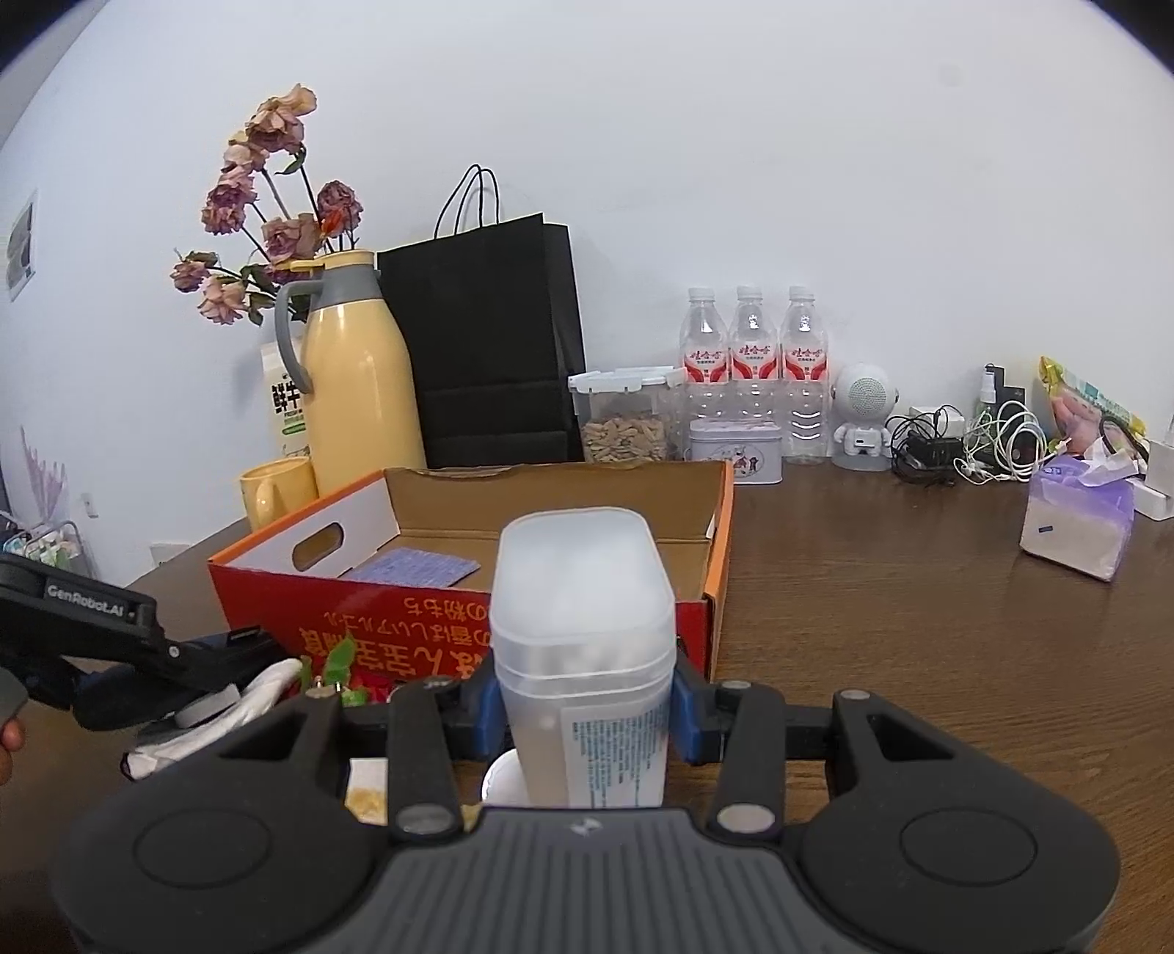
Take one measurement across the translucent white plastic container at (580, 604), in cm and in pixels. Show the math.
True size ≈ 3.6 cm
Opposite edges: (494, 661), (675, 656)
Size in pixels = √((675 − 494)² + (661 − 656)²) = 181 px
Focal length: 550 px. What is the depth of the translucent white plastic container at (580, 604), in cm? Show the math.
Distance from the camera = focal length × true size ÷ size in pixels = 550 × 3.6 ÷ 181 = 10.9 cm
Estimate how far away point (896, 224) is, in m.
0.544
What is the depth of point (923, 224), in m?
0.532
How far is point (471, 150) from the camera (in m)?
0.633
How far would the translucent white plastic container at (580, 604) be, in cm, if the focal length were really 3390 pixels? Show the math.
Distance from the camera = focal length × true size ÷ size in pixels = 3390 × 3.6 ÷ 181 = 67.4 cm
